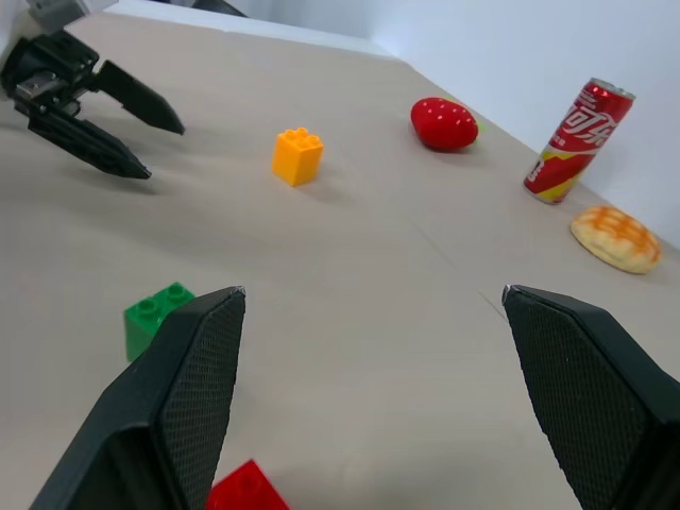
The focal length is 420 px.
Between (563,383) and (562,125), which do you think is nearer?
(563,383)

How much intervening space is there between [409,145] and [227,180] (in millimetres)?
274

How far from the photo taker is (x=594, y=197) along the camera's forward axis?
59.5 cm

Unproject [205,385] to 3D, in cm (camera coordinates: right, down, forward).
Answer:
(-2.3, 2.3, 7.3)

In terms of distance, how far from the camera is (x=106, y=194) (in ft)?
0.955

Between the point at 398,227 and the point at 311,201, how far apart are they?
8.1 centimetres

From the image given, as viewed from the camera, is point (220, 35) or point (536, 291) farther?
point (220, 35)

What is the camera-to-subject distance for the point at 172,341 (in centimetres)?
6.8

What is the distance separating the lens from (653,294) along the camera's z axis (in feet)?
1.392

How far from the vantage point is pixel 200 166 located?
356 millimetres

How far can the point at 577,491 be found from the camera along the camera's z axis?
0.073 meters

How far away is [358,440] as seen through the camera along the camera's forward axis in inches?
8.25

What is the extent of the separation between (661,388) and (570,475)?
1.01 inches

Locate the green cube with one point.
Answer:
(158,316)

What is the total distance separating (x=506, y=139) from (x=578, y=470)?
68.7 centimetres

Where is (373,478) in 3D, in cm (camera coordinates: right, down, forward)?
(1.7, 10.5, 19.7)

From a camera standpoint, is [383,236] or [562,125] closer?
[383,236]

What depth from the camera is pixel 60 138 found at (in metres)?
0.279
